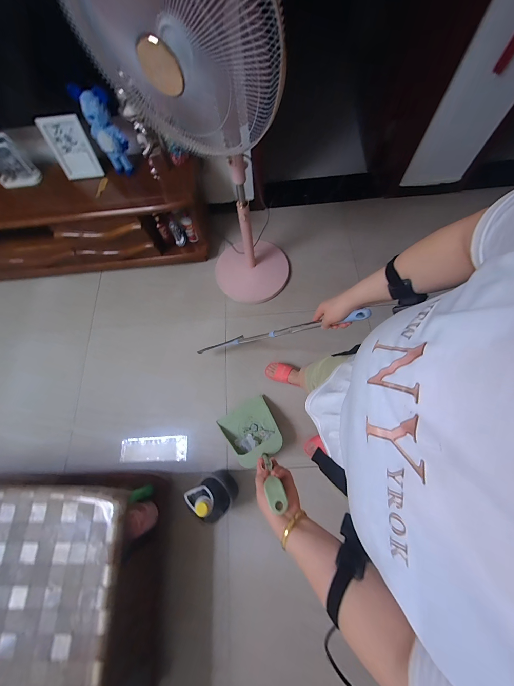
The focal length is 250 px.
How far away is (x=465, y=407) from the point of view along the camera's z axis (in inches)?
7.14

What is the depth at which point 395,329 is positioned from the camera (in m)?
0.253

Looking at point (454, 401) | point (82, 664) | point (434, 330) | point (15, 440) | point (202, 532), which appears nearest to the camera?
point (454, 401)

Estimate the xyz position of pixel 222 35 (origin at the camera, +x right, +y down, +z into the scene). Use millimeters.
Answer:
(-67, -600, 495)

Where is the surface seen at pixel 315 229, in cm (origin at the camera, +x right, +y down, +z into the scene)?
(42.3, -81.3, 181.8)

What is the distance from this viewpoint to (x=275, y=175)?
1.885m

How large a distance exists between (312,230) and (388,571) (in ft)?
6.292

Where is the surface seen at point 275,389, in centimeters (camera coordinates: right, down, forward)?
(9.5, 24.2, 132.0)

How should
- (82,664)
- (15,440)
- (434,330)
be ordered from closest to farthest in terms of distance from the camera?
(434,330) < (82,664) < (15,440)

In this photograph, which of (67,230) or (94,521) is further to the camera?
(67,230)

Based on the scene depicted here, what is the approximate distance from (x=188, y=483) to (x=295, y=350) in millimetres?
836

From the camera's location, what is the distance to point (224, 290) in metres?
1.506

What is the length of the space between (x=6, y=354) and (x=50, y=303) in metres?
0.361

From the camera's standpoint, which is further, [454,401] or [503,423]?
[454,401]

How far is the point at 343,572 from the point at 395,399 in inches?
10.77

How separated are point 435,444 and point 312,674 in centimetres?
144.8

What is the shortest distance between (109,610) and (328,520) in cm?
75.6

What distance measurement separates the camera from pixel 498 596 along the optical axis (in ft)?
0.485

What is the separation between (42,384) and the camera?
141.9 cm

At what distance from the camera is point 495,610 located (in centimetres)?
14.7

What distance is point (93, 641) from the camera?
66.2 centimetres

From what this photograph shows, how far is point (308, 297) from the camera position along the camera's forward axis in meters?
1.464
